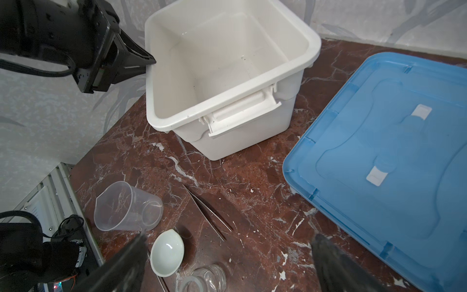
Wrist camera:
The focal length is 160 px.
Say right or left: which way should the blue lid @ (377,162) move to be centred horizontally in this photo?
Left.
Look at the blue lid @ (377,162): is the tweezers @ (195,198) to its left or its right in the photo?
Left.
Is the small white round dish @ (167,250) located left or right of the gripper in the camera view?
Left.
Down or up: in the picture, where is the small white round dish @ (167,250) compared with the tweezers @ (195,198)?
Down.
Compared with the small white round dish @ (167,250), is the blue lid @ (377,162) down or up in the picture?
Up.
